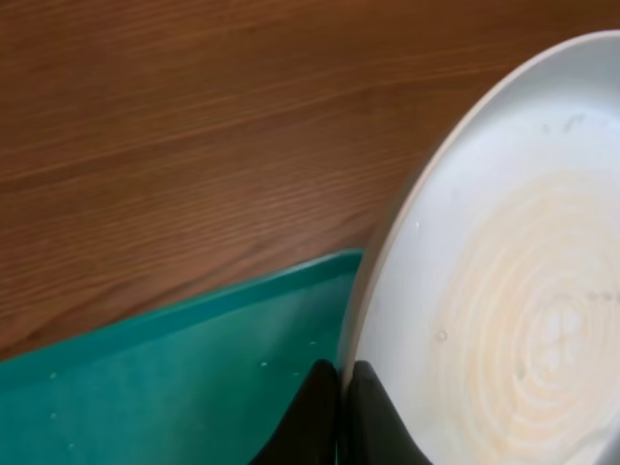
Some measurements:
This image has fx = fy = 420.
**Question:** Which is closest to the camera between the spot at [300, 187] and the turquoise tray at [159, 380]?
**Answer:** the turquoise tray at [159, 380]

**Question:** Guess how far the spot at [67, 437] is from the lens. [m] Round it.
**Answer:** 0.26 m

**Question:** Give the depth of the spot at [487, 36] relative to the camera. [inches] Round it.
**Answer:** 15 in

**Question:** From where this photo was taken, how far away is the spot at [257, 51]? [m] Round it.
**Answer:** 0.35 m

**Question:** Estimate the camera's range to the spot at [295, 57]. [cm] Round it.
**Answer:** 35 cm

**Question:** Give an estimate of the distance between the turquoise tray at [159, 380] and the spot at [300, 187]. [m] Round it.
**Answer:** 0.16 m

